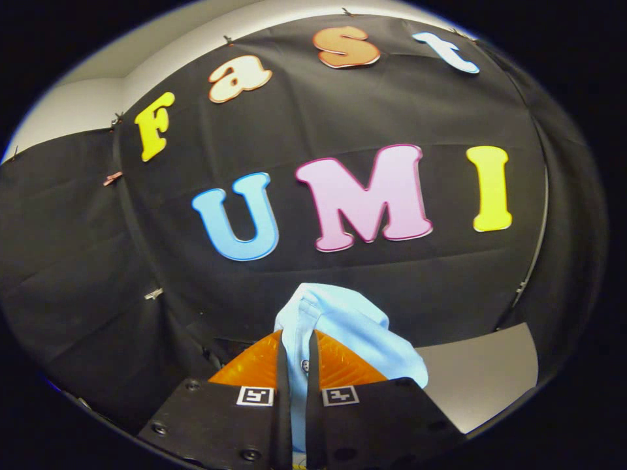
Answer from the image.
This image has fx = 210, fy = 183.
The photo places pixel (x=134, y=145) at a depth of 0.69 meters.
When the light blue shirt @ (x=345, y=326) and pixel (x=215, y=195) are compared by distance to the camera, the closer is the light blue shirt @ (x=345, y=326).
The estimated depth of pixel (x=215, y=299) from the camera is 0.85 meters.
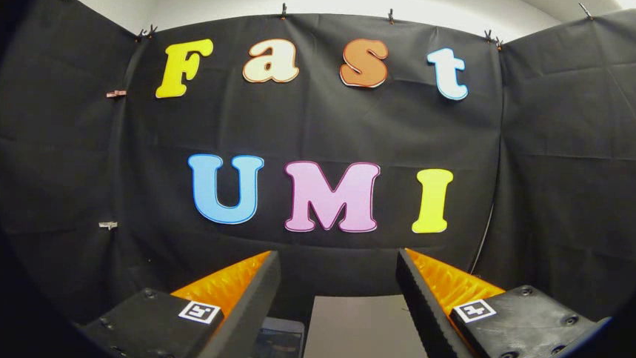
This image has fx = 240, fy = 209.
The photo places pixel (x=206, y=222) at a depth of 0.37 meters.
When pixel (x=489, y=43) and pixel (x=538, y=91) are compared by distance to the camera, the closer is pixel (x=538, y=91).
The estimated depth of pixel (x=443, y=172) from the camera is 0.33 meters.
